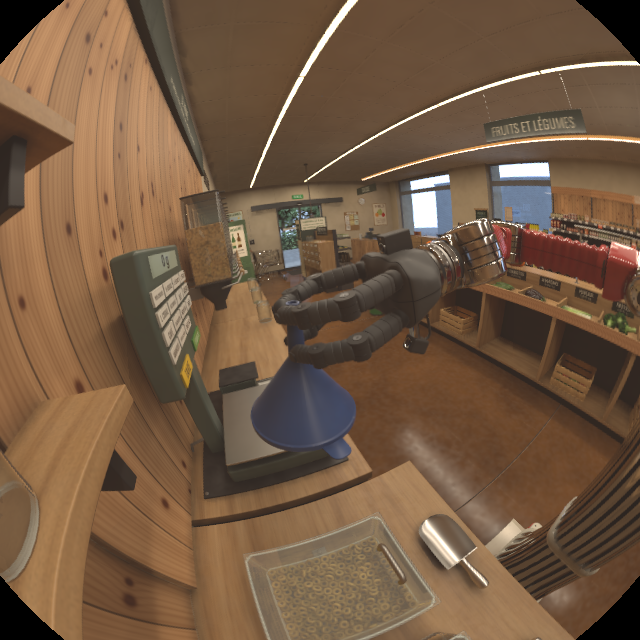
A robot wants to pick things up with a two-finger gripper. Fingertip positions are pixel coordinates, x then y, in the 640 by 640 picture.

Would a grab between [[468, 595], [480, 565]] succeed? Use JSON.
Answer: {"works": true}

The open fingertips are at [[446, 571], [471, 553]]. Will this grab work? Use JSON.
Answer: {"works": false, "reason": "blocked"}

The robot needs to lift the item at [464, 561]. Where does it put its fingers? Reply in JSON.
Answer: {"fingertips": [[455, 576], [486, 573]]}

